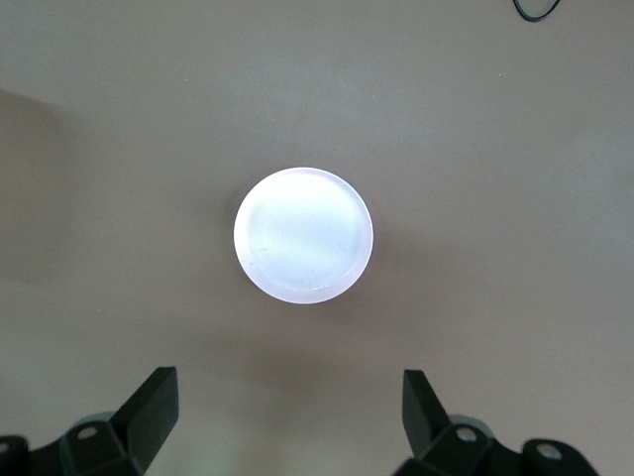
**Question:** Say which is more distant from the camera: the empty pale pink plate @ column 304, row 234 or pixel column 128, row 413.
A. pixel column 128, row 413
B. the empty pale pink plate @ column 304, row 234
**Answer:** B

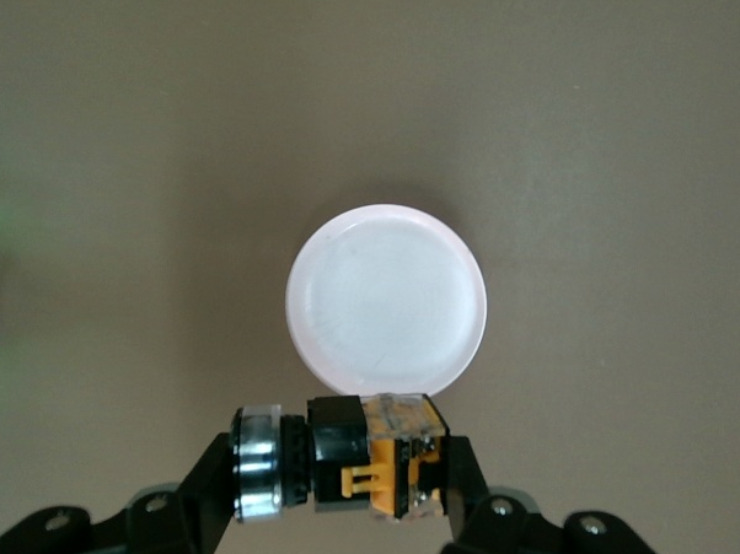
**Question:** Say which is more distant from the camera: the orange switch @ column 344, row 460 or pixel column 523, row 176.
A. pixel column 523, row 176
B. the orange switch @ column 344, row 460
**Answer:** A

